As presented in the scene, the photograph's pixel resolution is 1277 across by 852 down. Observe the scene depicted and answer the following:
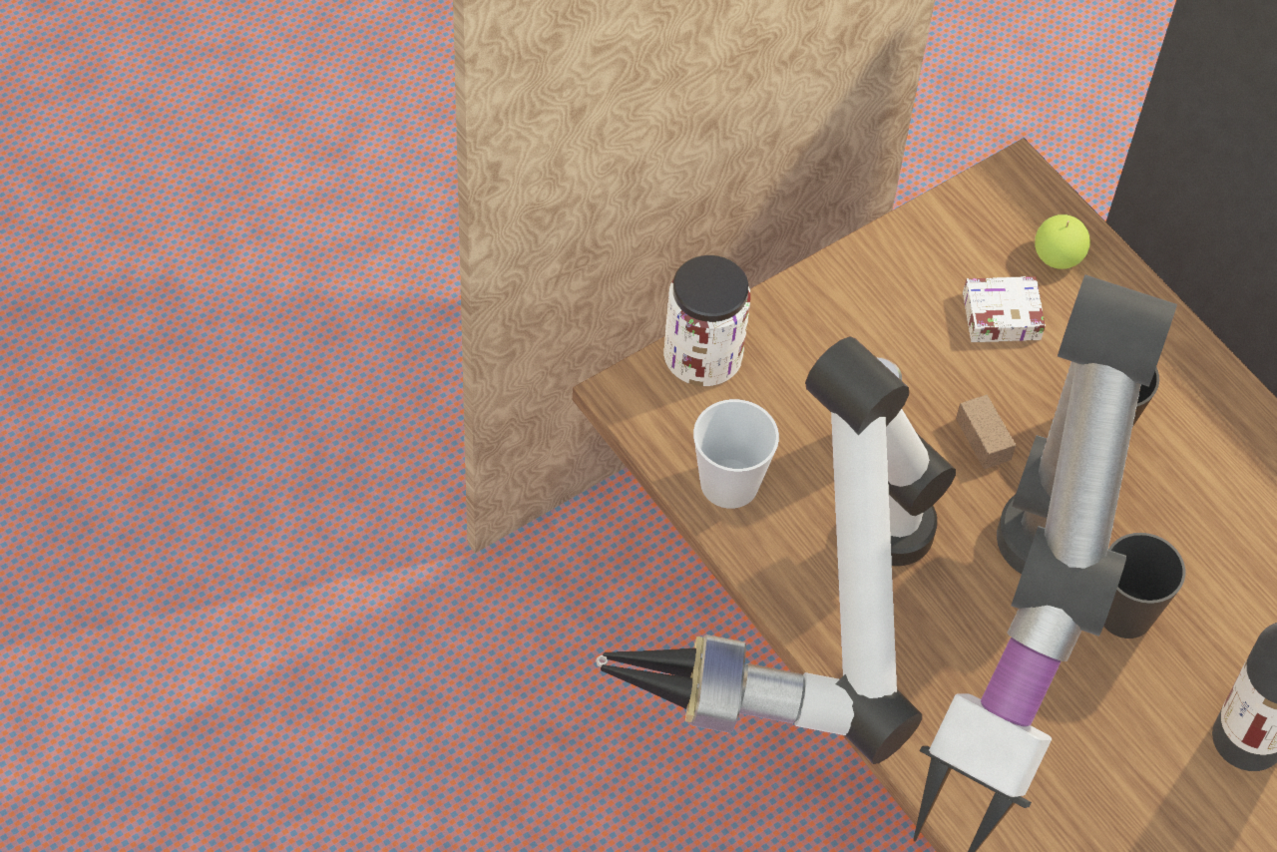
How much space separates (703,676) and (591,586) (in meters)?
1.07

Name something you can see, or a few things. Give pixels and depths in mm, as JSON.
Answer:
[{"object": "box", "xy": [986, 431], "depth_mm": 2863}, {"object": "cup", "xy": [1143, 584], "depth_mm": 2776}]

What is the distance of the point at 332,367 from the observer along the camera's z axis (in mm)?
3694

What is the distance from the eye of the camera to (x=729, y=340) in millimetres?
2849

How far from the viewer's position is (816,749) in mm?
3400

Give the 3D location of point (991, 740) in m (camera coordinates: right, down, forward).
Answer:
(0.333, 0.297, 2.447)

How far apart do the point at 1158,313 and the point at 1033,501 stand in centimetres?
41.5

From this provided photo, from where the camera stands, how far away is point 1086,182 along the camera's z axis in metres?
3.94

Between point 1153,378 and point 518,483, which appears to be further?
point 518,483

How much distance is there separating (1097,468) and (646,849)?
44.62 inches

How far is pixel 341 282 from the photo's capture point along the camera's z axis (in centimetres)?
377.5

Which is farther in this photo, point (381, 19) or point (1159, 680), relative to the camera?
point (381, 19)

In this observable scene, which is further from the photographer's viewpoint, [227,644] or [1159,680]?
[227,644]

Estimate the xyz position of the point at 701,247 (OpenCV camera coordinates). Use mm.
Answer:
(80, -226, 3287)

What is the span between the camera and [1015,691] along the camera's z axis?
2.44m

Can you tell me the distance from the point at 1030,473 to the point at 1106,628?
0.671 feet

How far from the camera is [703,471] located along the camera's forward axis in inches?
109.64

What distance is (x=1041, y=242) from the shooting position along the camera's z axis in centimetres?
299.9
